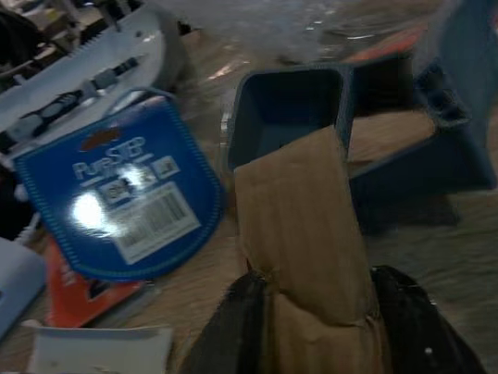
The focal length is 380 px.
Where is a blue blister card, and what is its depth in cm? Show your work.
Position in the image: (126, 192)
Endpoints: (52, 234), (204, 157)
Span in the image = sqrt((204 - 52)**2 + (234 - 157)**2) = 170 px
True span ~ 7.9 cm
Depth = focal length * true span / span in the image = 380 * 7.9 / 170 = 17.7 cm
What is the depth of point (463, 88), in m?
0.108
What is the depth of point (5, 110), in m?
0.404
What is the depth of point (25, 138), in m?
0.348
